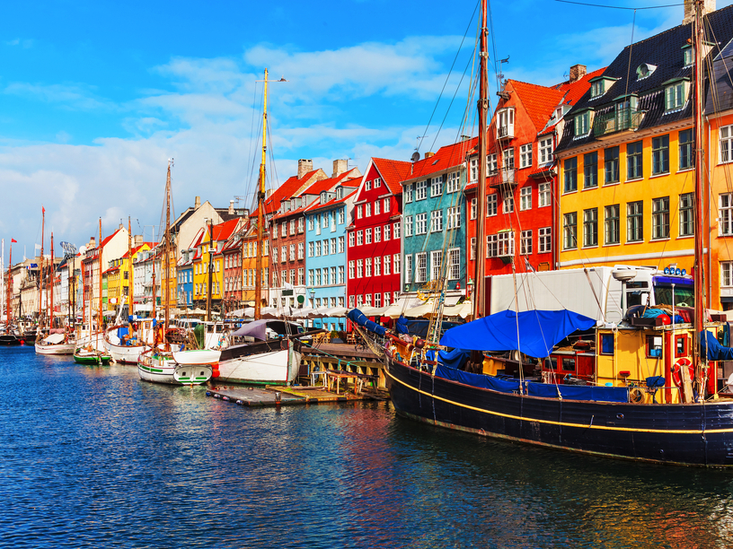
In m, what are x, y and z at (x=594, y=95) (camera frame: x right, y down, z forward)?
(15.39, -12.11, 47.09)

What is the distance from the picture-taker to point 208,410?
38.2 metres

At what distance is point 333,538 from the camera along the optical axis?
17.0m

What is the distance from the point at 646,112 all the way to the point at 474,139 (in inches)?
788

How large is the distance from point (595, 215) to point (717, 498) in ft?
91.3

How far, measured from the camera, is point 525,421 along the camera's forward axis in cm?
2550

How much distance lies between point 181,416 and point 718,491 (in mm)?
25496

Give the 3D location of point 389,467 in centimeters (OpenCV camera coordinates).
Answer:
(78, 660, 2390)

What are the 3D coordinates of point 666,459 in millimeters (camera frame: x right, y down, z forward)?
(9599, 5925, 22209)

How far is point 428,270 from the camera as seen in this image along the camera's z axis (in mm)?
60315

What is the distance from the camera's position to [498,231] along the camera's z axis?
52473 mm

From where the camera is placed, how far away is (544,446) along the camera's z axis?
25.2 metres

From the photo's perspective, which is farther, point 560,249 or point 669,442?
point 560,249

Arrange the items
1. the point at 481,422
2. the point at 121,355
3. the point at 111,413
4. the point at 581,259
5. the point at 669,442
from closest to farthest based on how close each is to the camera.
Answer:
the point at 669,442 → the point at 481,422 → the point at 111,413 → the point at 581,259 → the point at 121,355

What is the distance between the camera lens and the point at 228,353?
50.0 metres

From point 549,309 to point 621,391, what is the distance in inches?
381

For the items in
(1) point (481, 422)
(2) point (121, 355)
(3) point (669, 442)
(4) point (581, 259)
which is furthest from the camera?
(2) point (121, 355)

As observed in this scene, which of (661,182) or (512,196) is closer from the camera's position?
(661,182)

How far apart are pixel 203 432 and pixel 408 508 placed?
1441cm

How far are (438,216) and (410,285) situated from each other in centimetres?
678

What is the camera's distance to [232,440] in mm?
29082

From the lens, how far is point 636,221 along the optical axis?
1661 inches
